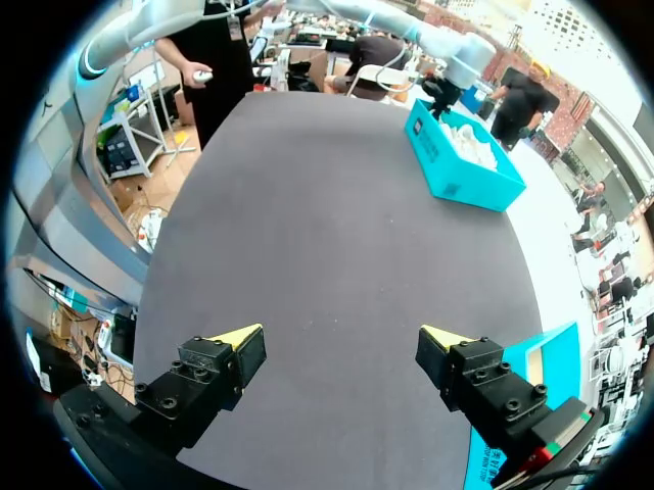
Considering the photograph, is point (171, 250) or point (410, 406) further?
point (171, 250)

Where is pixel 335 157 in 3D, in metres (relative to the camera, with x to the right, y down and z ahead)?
(-0.017, -0.243, 0.525)

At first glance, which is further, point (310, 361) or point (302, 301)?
point (302, 301)

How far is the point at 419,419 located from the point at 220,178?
65.1 cm

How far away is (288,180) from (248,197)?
0.100 metres

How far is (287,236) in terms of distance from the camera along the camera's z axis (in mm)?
393

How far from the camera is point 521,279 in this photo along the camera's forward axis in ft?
1.478

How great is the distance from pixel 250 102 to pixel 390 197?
2.229 ft

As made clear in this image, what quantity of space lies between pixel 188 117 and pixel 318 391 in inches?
112.55

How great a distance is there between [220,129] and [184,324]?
1.957 feet

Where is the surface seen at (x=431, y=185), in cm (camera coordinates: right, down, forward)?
(24.1, -17.7, 52.5)

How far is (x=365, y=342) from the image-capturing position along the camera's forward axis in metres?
0.324

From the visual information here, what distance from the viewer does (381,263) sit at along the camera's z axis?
398 millimetres

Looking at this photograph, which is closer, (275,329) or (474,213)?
(275,329)

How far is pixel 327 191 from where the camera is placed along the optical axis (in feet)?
1.514

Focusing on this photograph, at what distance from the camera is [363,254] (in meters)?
0.400

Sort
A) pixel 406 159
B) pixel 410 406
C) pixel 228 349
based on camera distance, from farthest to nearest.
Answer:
1. pixel 406 159
2. pixel 410 406
3. pixel 228 349

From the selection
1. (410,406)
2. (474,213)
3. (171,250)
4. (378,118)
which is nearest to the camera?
(410,406)

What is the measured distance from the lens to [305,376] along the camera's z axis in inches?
11.16

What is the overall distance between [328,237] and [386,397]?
0.306 m

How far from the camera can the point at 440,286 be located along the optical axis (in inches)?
15.59

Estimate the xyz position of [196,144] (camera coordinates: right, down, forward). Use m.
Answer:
(-1.441, -1.055, 1.577)

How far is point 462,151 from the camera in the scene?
59.2 centimetres
